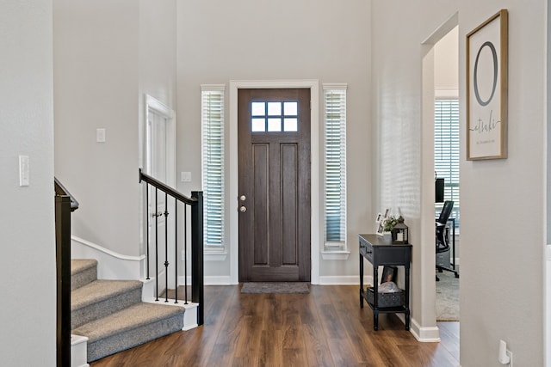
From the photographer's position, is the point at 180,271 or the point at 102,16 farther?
the point at 180,271

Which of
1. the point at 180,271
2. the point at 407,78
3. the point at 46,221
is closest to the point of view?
the point at 46,221

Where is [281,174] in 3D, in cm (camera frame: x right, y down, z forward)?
(6, -10, 558)

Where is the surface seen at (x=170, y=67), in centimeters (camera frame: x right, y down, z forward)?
(-115, -127, 526)

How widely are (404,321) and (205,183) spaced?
2.70 metres

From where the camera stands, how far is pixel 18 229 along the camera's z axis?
180cm

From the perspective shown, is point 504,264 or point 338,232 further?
point 338,232

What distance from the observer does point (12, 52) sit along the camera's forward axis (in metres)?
1.78

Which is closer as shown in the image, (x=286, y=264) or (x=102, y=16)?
(x=102, y=16)

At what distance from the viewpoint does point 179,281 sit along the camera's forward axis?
5.58m

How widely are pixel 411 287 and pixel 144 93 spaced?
9.29 ft

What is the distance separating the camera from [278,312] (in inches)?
173

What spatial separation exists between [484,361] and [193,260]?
2.36 m

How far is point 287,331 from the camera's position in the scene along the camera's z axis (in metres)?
3.85

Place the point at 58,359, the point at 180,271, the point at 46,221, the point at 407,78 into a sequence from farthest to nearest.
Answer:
the point at 180,271, the point at 407,78, the point at 58,359, the point at 46,221

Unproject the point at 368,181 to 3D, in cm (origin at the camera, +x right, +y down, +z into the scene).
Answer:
(107, -2, 558)

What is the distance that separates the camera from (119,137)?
4094 millimetres

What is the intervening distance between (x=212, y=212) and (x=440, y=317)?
2.72m

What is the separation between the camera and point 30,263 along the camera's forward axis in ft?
6.20

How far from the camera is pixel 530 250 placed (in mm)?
2104

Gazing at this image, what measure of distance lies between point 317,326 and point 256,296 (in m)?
1.16

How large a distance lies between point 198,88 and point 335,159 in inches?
70.5

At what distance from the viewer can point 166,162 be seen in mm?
5391
